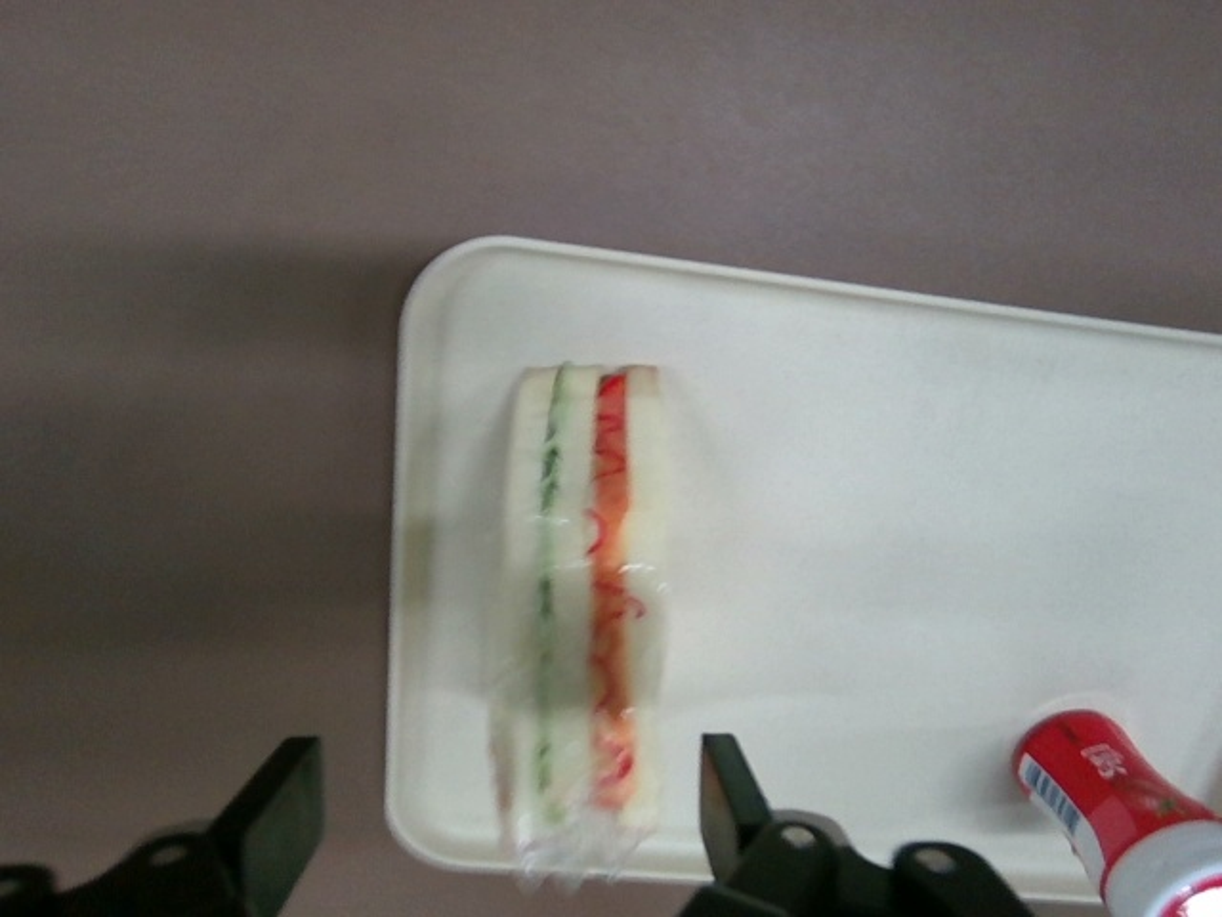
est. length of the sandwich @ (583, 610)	5.8 in
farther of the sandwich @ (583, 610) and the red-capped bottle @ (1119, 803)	the red-capped bottle
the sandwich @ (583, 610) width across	1.9 in
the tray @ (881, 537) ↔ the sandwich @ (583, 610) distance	5.5 in
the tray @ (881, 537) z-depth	11.2 in
